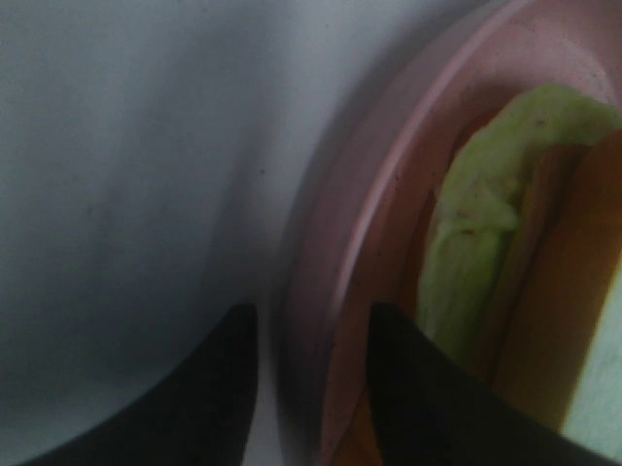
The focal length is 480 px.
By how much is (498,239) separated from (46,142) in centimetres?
11.0

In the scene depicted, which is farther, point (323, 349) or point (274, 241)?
point (274, 241)

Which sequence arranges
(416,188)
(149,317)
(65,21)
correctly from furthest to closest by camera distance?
(416,188) > (149,317) > (65,21)

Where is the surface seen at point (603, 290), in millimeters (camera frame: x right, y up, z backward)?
(70, -18, -117)

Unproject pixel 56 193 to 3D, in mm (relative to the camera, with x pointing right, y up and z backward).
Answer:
(-49, 4, -95)

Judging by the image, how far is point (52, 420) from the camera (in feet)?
0.339

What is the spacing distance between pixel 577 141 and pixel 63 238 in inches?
5.19

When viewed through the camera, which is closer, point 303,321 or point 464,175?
point 303,321

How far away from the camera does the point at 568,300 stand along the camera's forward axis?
0.120 meters

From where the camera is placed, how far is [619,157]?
12.2 cm

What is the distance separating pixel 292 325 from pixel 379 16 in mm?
86

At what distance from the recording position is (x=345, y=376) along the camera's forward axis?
13.7 centimetres

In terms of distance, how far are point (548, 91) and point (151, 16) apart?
10.7 cm

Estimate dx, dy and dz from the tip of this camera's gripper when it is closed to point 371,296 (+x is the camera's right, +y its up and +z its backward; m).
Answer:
(0.017, 0.009, -0.014)

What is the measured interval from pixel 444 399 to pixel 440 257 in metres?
0.058

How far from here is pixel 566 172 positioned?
0.129m

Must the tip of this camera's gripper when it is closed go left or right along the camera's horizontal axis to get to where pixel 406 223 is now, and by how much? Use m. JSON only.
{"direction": "right", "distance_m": 0.026}

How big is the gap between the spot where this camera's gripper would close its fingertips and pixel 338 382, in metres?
0.024

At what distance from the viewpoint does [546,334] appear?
122 millimetres

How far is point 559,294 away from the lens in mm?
121

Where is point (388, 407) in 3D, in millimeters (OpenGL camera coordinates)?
(16, -40, -101)

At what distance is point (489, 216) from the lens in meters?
0.132

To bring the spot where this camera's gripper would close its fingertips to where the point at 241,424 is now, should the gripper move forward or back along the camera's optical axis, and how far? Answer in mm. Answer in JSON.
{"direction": "back", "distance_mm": 19}

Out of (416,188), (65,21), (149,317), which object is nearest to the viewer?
(65,21)

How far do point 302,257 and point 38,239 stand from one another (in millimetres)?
56

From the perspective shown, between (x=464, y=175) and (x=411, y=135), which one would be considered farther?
(x=464, y=175)

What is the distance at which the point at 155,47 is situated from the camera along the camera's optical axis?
0.100 m
